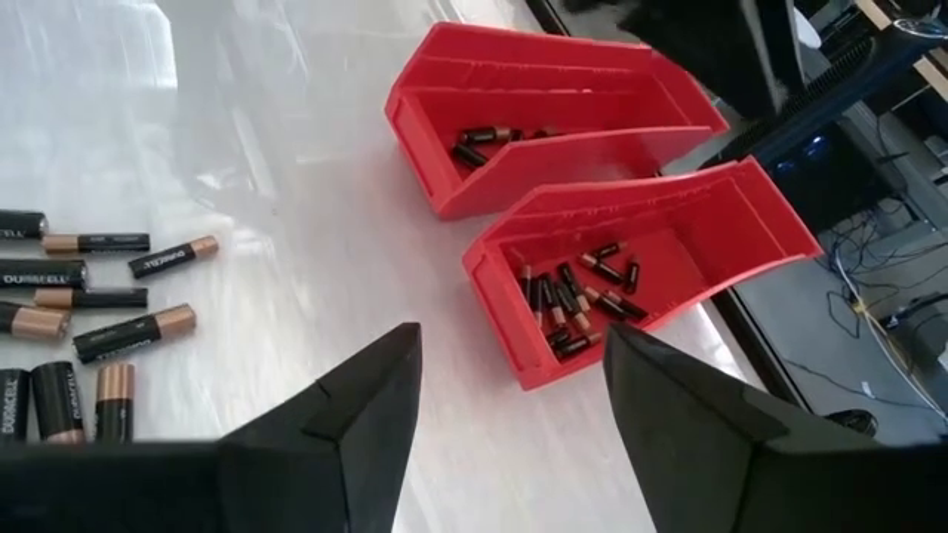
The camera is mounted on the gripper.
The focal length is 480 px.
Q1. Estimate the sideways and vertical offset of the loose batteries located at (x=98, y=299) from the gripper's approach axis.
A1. Left: 190 millimeters, down: 42 millimeters.

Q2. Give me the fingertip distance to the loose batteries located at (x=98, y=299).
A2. Roughly 224 millimeters.

